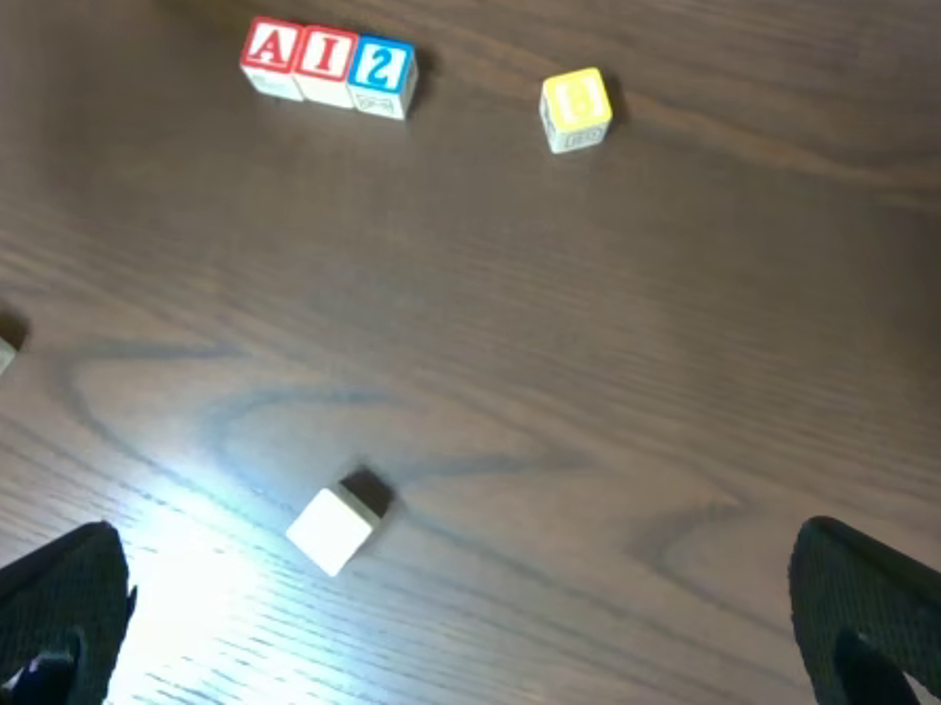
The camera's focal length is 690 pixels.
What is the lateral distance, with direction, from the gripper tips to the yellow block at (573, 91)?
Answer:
Right 6.3cm.
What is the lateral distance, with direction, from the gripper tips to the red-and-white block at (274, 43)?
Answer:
Left 9.6cm.
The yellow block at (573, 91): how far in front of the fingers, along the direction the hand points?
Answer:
29.9cm.
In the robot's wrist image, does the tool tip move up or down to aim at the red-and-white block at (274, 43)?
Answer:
Up.
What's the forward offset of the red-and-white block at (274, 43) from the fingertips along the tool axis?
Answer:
32.3cm.
